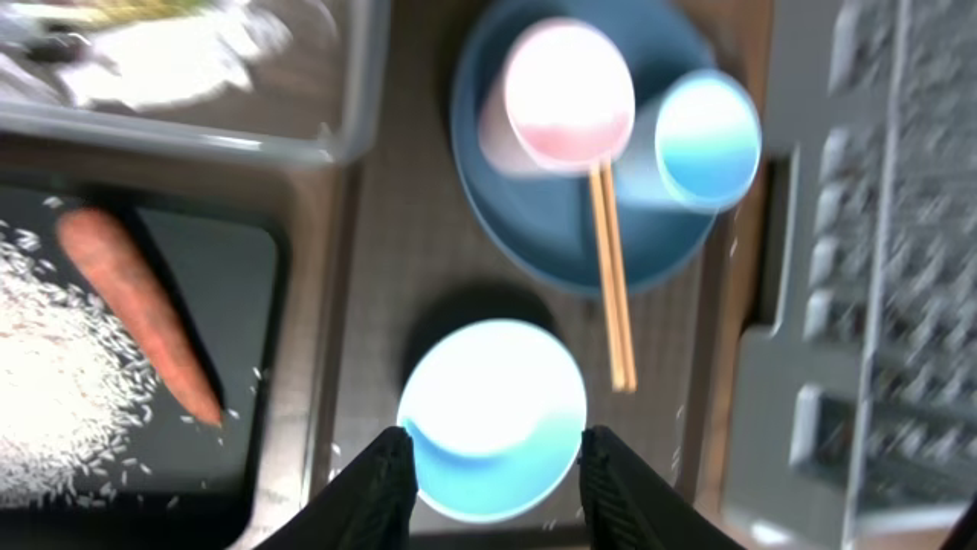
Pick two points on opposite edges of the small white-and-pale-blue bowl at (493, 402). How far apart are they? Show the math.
Physical span ≈ 11.9 cm
Opposite edges: (466, 328), (524, 511)
Span in pixels = √((524 - 466)² + (511 - 328)²) = 192 px
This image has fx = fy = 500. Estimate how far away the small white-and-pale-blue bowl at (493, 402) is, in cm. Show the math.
Distance from the camera = focal length · physical span / span in pixels = 500 · 11.9 / 192 = 31.0 cm
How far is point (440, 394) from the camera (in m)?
0.329
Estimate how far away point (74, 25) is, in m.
0.230
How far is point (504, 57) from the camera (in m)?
0.307
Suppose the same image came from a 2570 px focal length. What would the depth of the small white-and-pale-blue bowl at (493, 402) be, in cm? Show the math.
Distance from the camera = focal length · physical span / span in pixels = 2570 · 11.9 / 192 = 159.3 cm
